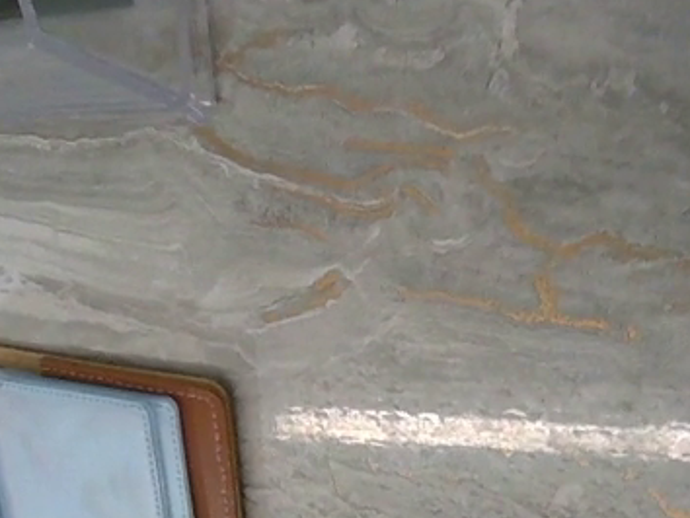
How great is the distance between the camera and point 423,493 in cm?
17.0

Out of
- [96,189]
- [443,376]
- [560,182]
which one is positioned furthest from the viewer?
[96,189]

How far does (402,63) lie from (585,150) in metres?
0.038

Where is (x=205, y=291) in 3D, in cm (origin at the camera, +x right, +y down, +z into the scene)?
(-3.2, 0.8, 17.9)

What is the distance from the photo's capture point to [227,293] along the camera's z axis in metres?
0.177

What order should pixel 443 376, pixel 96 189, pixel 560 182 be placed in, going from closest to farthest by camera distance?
pixel 560 182 < pixel 443 376 < pixel 96 189

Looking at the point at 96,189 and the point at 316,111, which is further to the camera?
the point at 96,189

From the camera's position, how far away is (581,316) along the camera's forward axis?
0.145 meters

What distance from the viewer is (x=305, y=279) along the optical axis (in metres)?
0.167

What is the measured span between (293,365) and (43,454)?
79 millimetres

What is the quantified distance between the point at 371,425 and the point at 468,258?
47mm

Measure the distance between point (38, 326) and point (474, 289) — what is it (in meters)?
0.120

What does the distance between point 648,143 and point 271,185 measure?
76 mm

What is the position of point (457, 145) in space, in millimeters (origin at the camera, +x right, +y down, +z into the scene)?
(21, -22, 146)

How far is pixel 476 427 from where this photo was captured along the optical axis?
0.527 feet

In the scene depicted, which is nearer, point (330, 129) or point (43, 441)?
point (330, 129)

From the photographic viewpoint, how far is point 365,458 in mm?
174

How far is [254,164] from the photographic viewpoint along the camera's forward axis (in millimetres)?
165

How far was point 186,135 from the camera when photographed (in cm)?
16.9

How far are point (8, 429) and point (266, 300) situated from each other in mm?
88

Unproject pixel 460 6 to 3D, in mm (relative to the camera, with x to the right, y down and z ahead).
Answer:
(21, -46, 139)

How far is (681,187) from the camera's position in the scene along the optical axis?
5.20 inches

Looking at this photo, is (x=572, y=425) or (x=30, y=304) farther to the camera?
(x=30, y=304)
